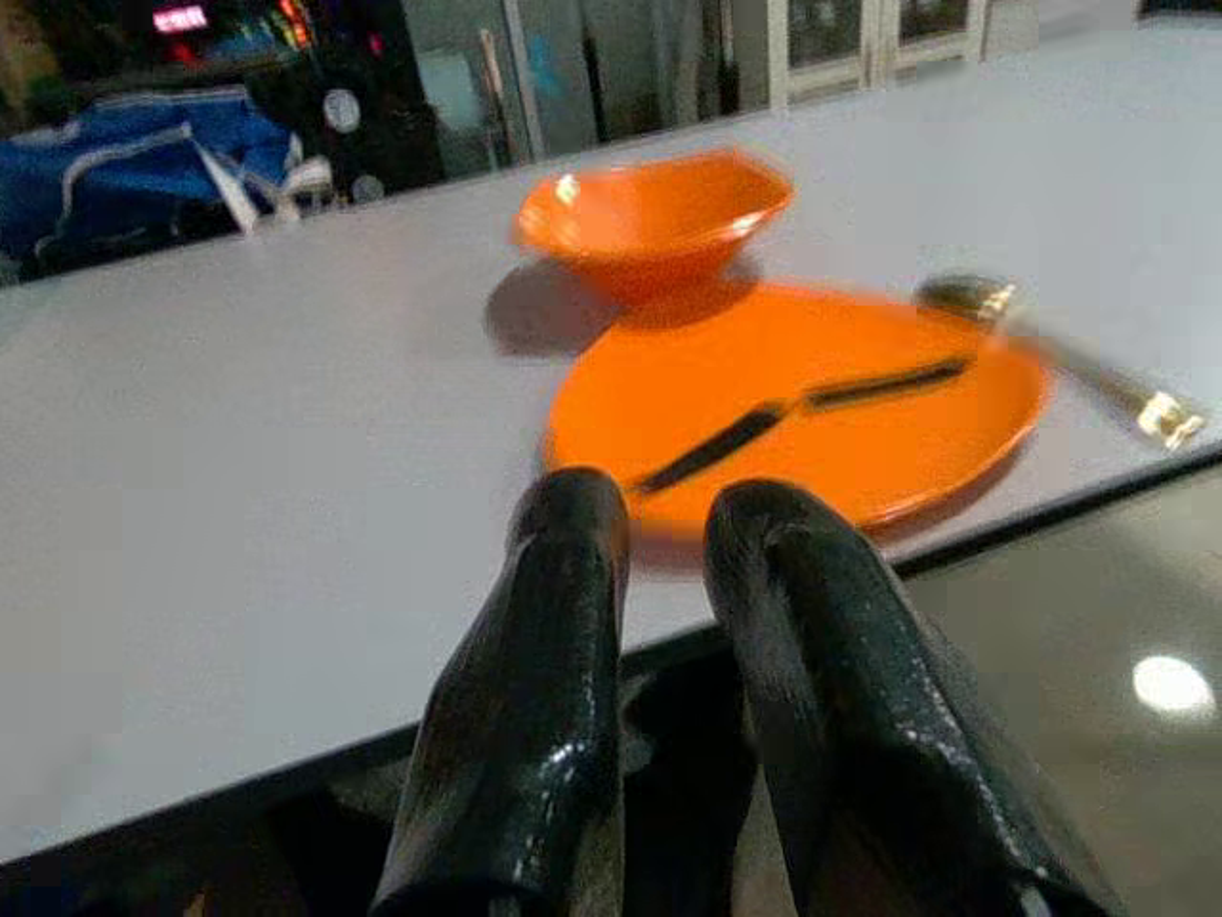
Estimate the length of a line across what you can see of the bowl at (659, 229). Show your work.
Real size ≈ 14.9 cm
Edges: (537, 249), (780, 211)
Size in pixels = sqrt((780 - 537)^2 + (249 - 211)^2) = 246 px
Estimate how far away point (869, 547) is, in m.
0.077
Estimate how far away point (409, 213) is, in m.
0.825
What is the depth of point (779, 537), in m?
0.078
